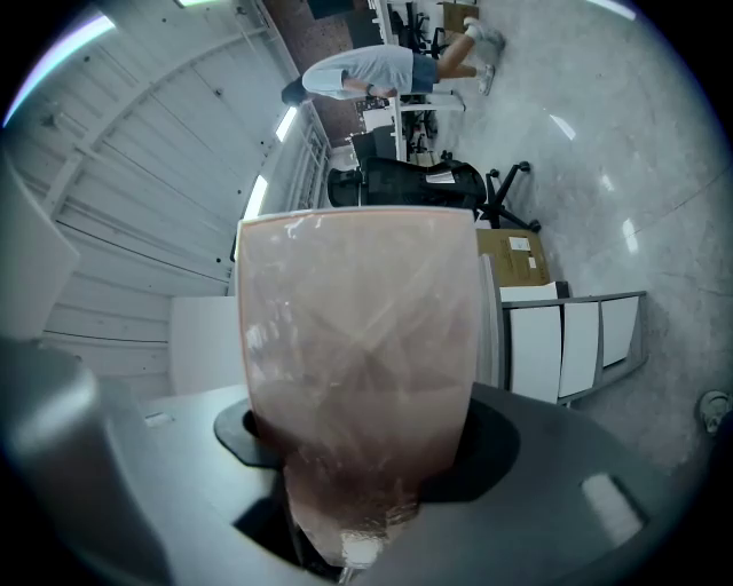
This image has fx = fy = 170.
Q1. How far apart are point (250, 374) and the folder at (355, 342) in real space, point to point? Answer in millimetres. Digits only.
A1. 51

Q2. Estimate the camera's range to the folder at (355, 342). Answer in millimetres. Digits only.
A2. 64

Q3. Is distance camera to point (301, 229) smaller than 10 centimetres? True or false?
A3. True.

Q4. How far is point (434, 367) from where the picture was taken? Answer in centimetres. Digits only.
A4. 6.3

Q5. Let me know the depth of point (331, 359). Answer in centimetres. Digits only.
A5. 6.4

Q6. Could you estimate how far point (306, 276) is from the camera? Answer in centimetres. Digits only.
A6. 6.5

